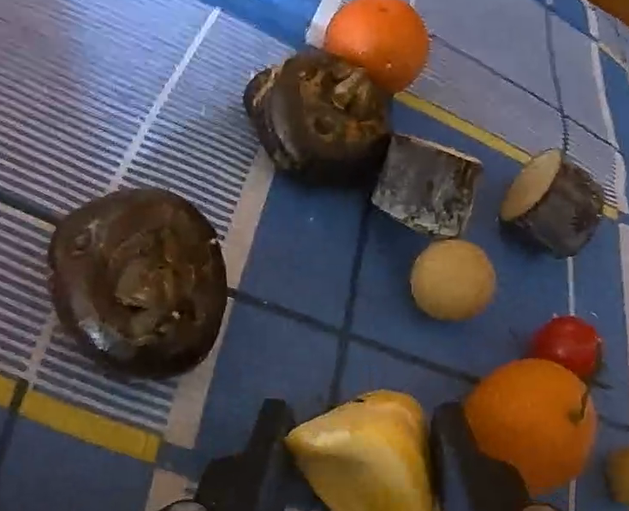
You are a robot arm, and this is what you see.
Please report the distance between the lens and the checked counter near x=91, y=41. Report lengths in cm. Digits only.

16.0

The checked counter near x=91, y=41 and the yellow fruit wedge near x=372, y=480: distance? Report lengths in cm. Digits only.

16.1

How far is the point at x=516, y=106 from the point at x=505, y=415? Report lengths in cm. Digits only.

16.3

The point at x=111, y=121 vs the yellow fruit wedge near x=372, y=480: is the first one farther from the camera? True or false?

True

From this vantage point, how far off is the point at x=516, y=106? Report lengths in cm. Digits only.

23.5

